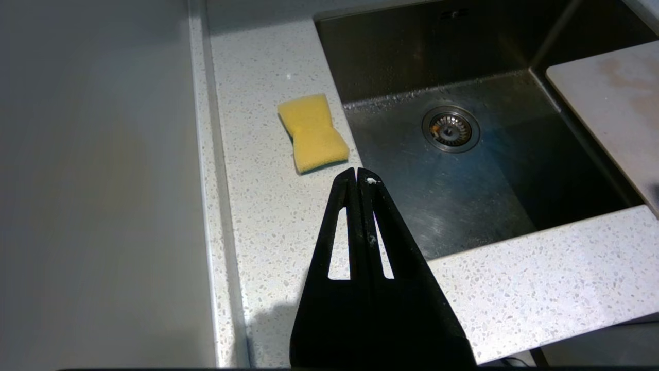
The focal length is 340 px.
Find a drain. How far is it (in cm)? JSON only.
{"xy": [451, 130], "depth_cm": 68.6}
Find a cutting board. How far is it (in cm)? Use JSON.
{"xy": [605, 83], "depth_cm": 44.1}
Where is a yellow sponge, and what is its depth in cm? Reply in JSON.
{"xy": [319, 145], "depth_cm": 40.1}
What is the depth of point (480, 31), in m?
0.646
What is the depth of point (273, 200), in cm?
39.7
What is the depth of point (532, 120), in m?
0.689
